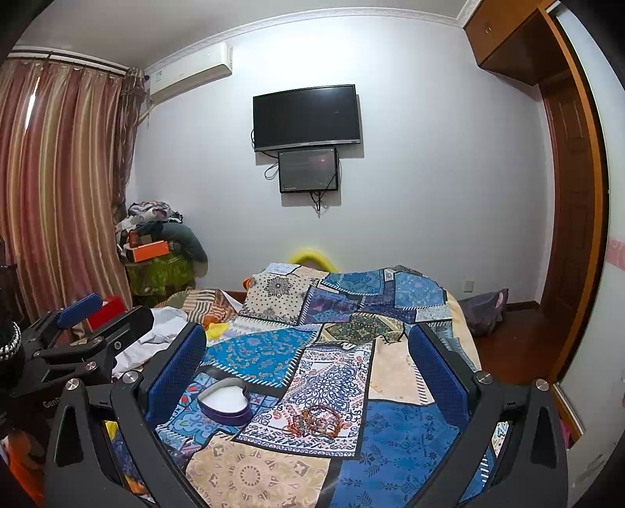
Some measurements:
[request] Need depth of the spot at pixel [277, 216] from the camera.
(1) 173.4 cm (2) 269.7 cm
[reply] (1)
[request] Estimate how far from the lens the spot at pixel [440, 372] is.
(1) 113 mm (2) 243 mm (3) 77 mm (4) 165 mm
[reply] (3)
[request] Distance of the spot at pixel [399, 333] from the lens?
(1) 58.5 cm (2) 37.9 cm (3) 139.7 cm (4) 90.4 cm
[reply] (1)
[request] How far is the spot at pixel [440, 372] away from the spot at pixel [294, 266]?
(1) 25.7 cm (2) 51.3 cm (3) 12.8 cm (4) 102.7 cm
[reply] (4)
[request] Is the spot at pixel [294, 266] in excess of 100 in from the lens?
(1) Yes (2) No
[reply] (2)
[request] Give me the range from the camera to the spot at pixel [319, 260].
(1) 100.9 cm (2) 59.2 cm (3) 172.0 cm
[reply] (3)
